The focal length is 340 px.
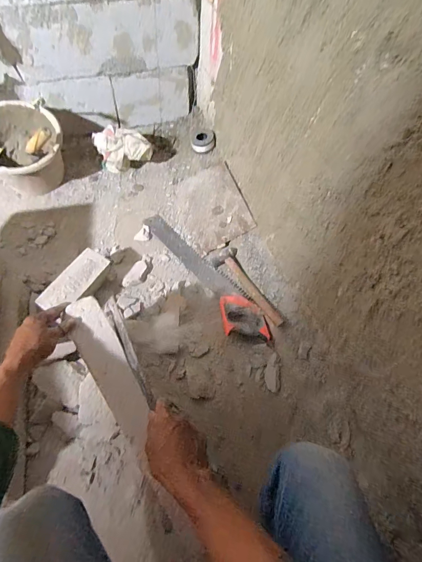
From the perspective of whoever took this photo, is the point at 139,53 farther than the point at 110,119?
No

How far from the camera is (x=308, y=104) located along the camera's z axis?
0.668 m

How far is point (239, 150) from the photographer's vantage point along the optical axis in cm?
105.8

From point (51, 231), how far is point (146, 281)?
14.09 inches

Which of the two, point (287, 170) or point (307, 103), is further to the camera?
point (287, 170)

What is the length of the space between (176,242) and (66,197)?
427mm

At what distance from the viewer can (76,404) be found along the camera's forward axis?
0.784 m

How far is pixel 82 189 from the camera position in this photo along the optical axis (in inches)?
47.00

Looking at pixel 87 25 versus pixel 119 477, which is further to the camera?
pixel 87 25

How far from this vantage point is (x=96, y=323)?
0.666m

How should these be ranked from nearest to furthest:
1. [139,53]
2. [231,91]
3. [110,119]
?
[231,91] → [139,53] → [110,119]

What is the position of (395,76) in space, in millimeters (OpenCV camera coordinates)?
(245, -272, 452)

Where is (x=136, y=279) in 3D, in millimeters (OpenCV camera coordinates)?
(-220, -4, 1006)

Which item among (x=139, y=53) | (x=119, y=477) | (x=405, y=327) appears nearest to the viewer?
(x=405, y=327)

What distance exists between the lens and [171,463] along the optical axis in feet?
1.570

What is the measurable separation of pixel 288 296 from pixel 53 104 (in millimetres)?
1011

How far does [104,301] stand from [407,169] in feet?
2.530

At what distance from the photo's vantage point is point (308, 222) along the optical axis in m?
0.761

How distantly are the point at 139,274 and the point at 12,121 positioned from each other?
65.5 centimetres

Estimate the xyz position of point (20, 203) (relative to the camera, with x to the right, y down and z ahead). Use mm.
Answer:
(-644, -260, 1151)

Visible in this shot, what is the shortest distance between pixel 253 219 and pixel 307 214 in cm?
31.3

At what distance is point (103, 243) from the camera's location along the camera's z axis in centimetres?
108.6

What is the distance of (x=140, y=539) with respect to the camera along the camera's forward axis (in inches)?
27.38
